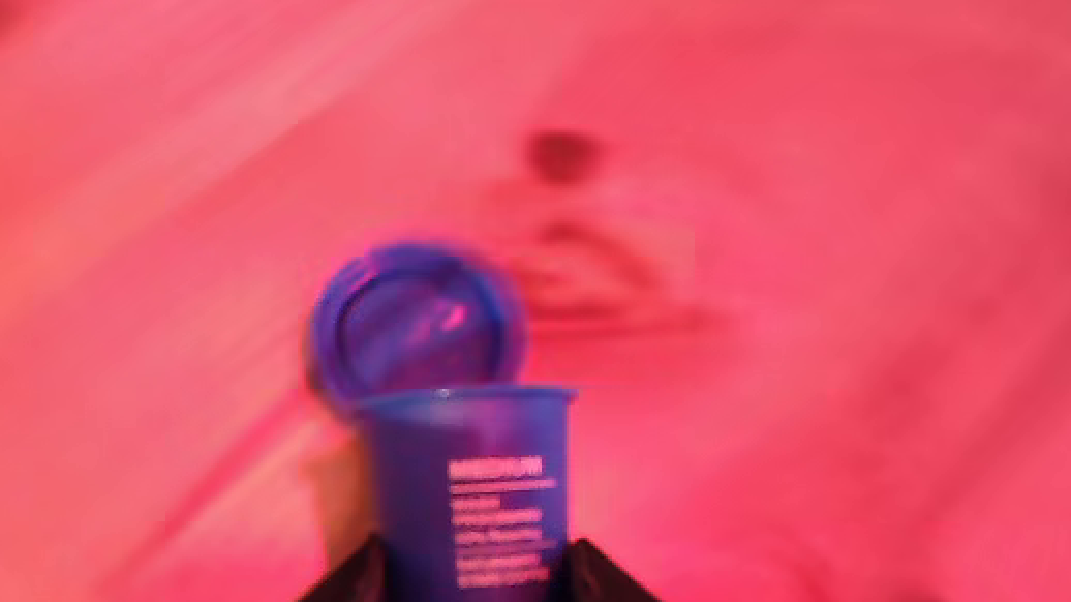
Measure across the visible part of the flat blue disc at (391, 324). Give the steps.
Physical span: about 4.0 cm
Edges: (308, 341), (519, 299)
Span in the image = sqrt((519 - 308)^2 + (341 - 299)^2) = 215 px
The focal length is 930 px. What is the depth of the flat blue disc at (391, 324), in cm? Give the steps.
Distance from the camera = focal length * physical span / span in the image = 930 * 4.0 / 215 = 17.3 cm
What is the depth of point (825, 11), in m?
0.21
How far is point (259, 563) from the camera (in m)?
0.15
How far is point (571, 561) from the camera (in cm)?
12.0
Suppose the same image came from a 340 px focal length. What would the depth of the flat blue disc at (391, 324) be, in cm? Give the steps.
Distance from the camera = focal length * physical span / span in the image = 340 * 4.0 / 215 = 6.3 cm
